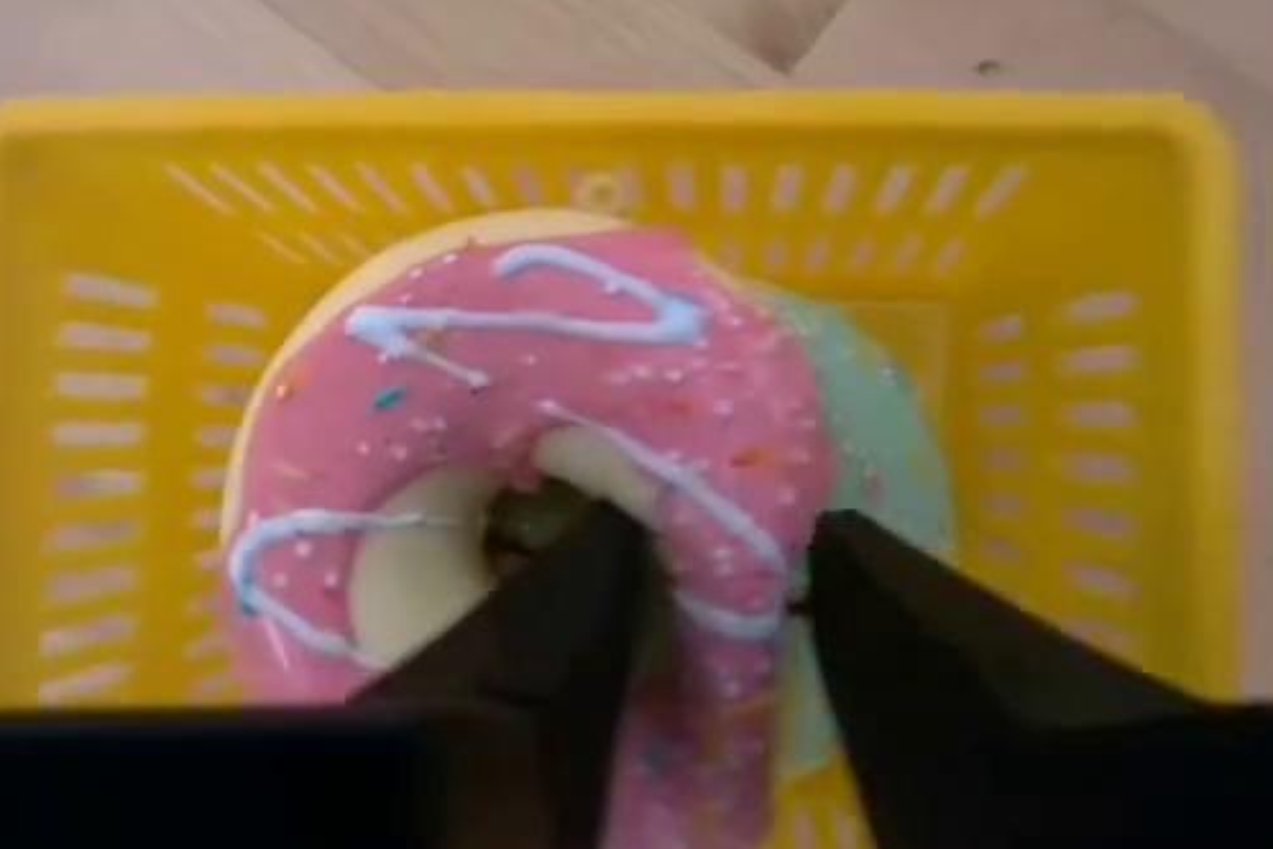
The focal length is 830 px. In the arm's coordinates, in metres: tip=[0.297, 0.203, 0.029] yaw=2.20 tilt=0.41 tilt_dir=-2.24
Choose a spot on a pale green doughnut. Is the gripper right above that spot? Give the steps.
Pale green doughnut: pixel (895, 489)
Spot straight below the gripper: (729, 533)
Error right in the picture ~ 0.024 m
Error up in the picture ~ 0.005 m
Picture right, in the arm's axes = (cos(yaw), sin(yaw)) = (cos(2.20), sin(2.20)) = (-0.589, 0.808)
Picture up, in the arm's axes = (-sin(yaw), cos(yaw)) = (-0.808, -0.589)
Move = error right * picture right + error up * picture up = 0.024 * (-0.589, 0.808) + 0.005 * (-0.808, -0.589) = (-0.018, 0.016) m
Goal = tip + move = (0.297, 0.203) + (-0.018, 0.016) = (0.279, 0.219) m
Length of the move = sqrt((-0.018)**2 + 0.016**2) = 0.024 m
Lined up (within 0.02 m)? 0.024 >= 0.02, so no
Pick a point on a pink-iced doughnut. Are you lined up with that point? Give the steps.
Pink-iced doughnut: pixel (576, 448)
Spot straight below the gripper: (729, 533)
Error right in the picture ~ -0.017 m
Error up in the picture ~ 0.012 m
Picture right, in the arm's axes = (cos(yaw), sin(yaw)) = (cos(2.20), sin(2.20)) = (-0.589, 0.808)
Picture up, in the arm's axes = (-sin(yaw), cos(yaw)) = (-0.808, -0.589)
Move = error right * picture right + error up * picture up = -0.017 * (-0.589, 0.808) + 0.012 * (-0.808, -0.589) = (0.000, -0.021) m
Goal = tip + move = (0.297, 0.203) + (0.000, -0.021) = (0.297, 0.182) m
Length of the move = sqrt(0.000**2 + (-0.021)**2) = 0.021 m
Lined up (within 0.02 m)? 0.021 >= 0.02, so no
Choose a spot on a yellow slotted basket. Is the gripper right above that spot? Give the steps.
Yellow slotted basket: pixel (90, 397)
Spot straight below the gripper: (729, 533)
Error right in the picture ~ -0.092 m
Error up in the picture ~ 0.018 m
Picture right, in the arm's axes = (cos(yaw), sin(yaw)) = (cos(2.20), sin(2.20)) = (-0.589, 0.808)
Picture up, in the arm's axes = (-sin(yaw), cos(yaw)) = (-0.808, -0.589)
Move = error right * picture right + error up * picture up = -0.092 * (-0.589, 0.808) + 0.018 * (-0.808, -0.589) = (0.040, -0.085) m
Goal = tip + move = (0.297, 0.203) + (0.040, -0.085) = (0.337, 0.118) m
Length of the move = sqrt(0.040**2 + (-0.085)**2) = 0.094 m
Lined up (within 0.02 m)? 0.094 >= 0.02, so no
